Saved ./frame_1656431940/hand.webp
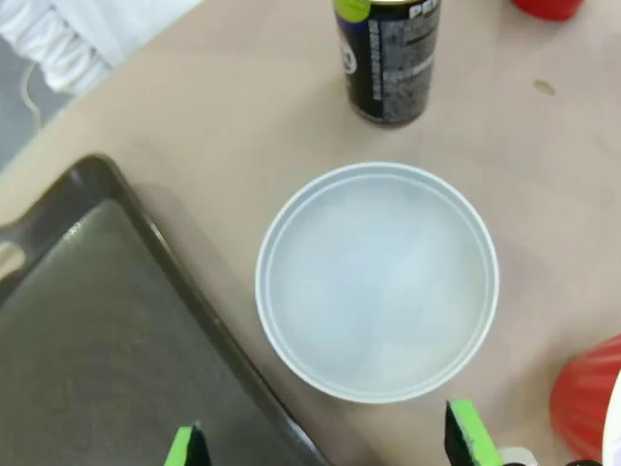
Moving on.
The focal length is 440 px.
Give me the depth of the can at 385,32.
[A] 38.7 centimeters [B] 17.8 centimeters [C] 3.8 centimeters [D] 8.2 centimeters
[B]
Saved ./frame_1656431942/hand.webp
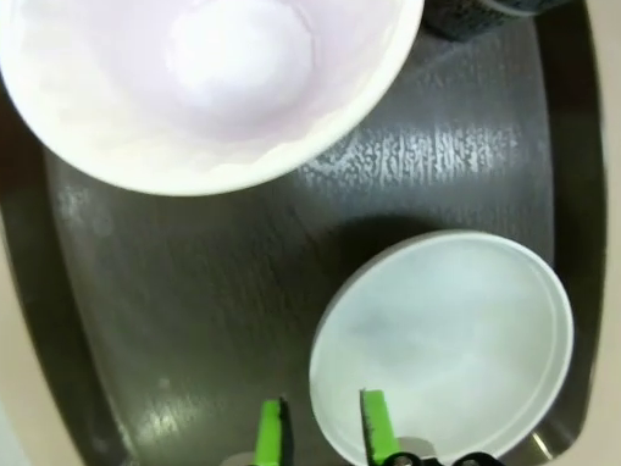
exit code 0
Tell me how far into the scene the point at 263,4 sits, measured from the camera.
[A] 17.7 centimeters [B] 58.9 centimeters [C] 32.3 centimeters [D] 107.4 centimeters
[A]
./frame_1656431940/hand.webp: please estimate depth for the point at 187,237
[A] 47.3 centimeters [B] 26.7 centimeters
[B]
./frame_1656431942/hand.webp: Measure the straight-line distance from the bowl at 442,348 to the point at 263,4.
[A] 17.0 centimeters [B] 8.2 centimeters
[A]
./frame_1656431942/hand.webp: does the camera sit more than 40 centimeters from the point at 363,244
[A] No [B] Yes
[A]
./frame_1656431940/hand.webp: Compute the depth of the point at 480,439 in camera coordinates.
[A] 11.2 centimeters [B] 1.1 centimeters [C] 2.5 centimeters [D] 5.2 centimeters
[A]
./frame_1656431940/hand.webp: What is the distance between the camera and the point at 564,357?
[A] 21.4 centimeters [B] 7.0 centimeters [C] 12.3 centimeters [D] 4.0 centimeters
[A]
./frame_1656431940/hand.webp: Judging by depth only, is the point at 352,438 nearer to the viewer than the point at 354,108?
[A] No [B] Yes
[B]
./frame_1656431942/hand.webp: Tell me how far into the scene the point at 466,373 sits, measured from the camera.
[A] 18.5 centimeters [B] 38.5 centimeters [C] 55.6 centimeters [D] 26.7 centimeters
[A]
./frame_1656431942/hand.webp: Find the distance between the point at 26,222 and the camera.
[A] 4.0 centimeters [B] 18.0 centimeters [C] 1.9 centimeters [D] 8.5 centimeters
[B]
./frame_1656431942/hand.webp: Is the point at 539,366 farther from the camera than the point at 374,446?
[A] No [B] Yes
[B]
